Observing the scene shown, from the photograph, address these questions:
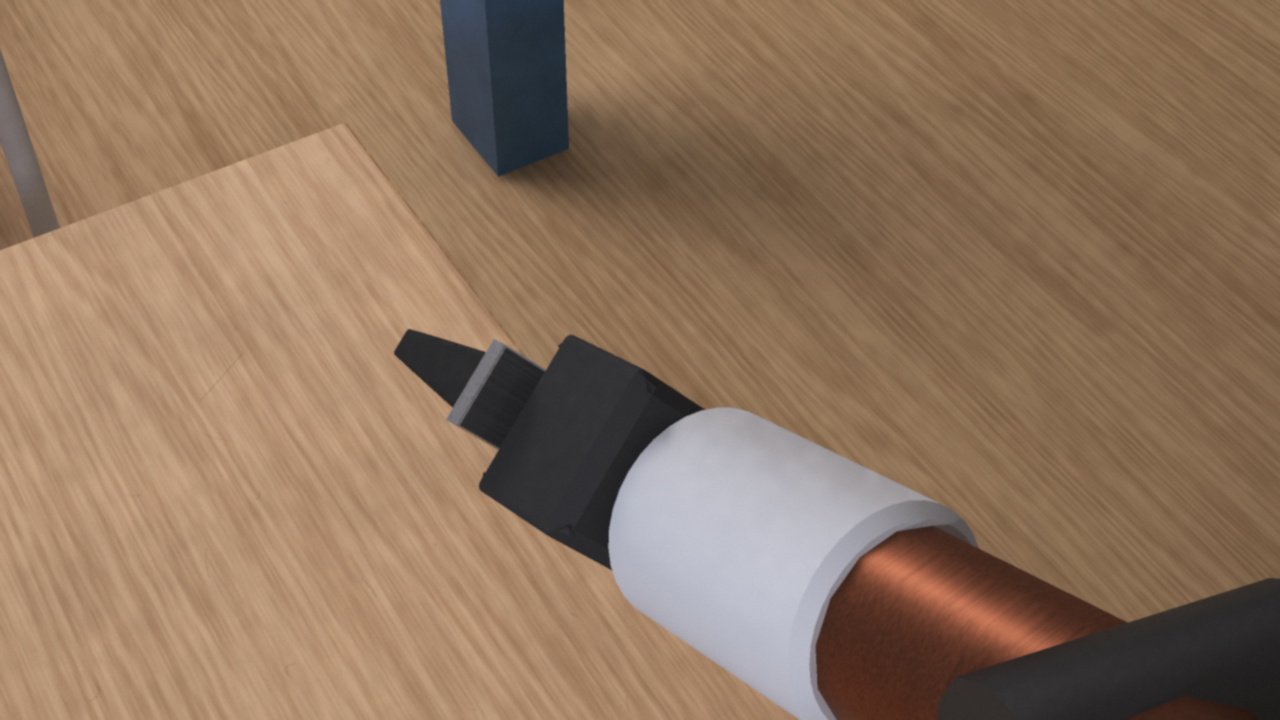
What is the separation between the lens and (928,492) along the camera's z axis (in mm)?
1702

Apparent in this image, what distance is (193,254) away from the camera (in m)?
0.83

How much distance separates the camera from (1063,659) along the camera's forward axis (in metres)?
0.29

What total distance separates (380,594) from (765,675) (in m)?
0.37

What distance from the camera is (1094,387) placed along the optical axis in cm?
179.4

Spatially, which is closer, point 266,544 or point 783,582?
point 783,582

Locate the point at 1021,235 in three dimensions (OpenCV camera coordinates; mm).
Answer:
(422, -138, 1944)

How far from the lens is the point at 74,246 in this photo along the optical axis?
0.84 meters

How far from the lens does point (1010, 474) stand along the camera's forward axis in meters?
1.72

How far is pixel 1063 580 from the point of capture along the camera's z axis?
5.357 ft

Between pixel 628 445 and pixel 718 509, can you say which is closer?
pixel 718 509

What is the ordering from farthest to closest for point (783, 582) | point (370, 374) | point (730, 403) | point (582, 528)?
point (730, 403)
point (370, 374)
point (582, 528)
point (783, 582)

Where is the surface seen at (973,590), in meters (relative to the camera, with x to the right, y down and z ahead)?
(0.062, 0.043, 0.325)

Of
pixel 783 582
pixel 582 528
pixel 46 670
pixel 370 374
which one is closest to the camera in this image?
pixel 783 582

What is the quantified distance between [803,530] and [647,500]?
0.150 ft

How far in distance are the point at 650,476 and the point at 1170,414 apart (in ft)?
4.87

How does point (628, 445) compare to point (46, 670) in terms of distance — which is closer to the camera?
point (628, 445)

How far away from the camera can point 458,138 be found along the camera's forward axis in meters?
2.05

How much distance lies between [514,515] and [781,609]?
15.50 inches

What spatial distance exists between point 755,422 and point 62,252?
0.54 m

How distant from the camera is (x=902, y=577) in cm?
33.3

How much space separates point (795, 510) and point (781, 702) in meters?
0.04

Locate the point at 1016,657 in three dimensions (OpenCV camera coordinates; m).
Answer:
(0.066, 0.052, 0.308)
